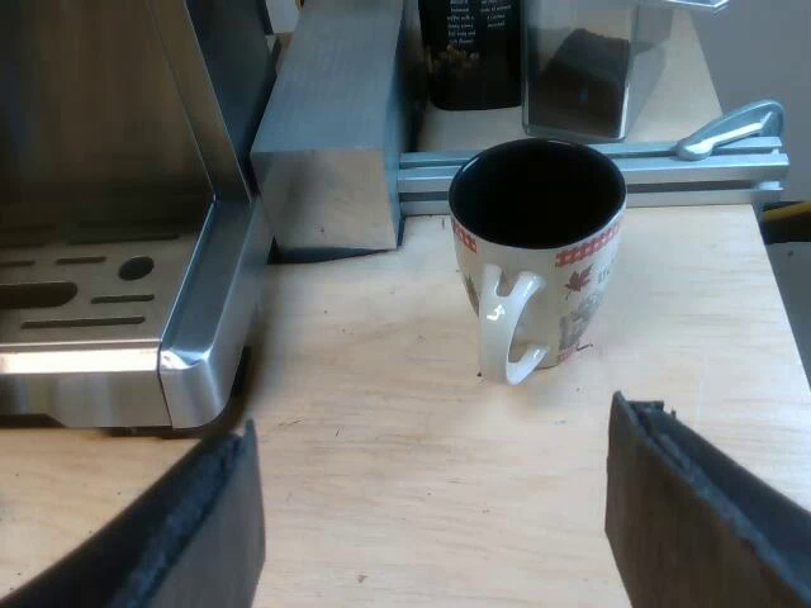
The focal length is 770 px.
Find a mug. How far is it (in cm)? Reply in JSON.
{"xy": [570, 291], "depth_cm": 36.0}
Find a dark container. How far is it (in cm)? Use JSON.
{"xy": [469, 52], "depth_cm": 56.2}
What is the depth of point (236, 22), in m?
0.47
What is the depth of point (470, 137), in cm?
57.7
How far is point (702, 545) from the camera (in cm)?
8.8
